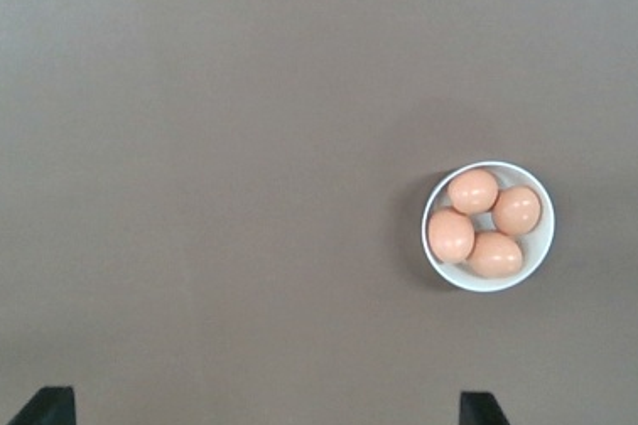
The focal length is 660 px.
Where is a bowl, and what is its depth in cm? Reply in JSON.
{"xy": [535, 245], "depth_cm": 58.3}
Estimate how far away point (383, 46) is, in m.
0.590
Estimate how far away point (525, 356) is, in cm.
64.4
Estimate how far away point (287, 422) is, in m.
0.648
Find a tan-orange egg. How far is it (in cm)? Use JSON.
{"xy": [498, 253], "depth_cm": 56.9}
